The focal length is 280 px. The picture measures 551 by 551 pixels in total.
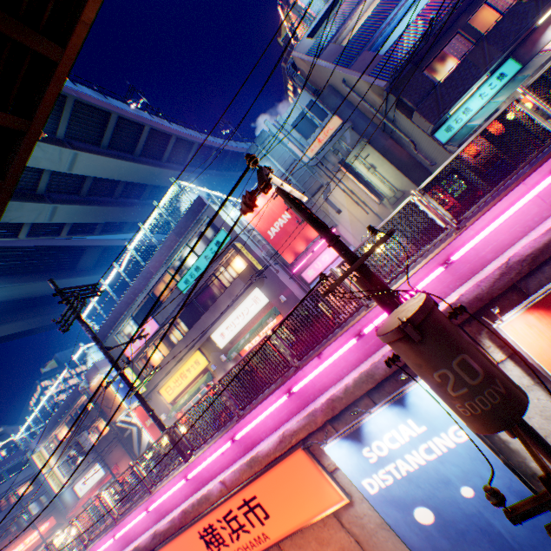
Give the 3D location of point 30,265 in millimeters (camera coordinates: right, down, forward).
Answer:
(-27008, -1147, 30620)

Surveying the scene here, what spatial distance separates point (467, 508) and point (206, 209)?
1880cm

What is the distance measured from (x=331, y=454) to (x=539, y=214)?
6248 millimetres

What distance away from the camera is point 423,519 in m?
5.49

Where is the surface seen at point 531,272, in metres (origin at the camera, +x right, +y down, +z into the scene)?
(4.62, -0.06, 5.01)

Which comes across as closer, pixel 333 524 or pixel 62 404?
pixel 333 524

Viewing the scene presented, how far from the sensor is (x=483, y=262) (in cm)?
554

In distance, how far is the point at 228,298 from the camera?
19.6 meters

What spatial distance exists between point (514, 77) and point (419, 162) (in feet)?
19.9

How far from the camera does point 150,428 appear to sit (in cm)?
2779

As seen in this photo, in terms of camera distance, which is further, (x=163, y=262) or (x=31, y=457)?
(x=31, y=457)

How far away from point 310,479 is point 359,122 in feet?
68.8

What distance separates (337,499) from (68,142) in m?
28.2

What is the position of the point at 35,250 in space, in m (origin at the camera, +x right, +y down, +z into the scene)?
(-25.77, -2.70, 29.74)

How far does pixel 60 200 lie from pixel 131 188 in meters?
7.37

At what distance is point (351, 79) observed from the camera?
16.3m

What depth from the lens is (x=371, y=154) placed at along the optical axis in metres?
17.3

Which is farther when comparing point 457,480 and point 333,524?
point 333,524

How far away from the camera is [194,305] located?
2145 centimetres

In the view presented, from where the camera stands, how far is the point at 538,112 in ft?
44.6

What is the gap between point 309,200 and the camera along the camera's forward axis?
1837 centimetres

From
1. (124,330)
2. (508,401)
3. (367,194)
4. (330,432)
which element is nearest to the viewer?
(508,401)

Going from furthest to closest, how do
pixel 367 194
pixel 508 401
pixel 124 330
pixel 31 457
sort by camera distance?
pixel 31 457
pixel 124 330
pixel 367 194
pixel 508 401
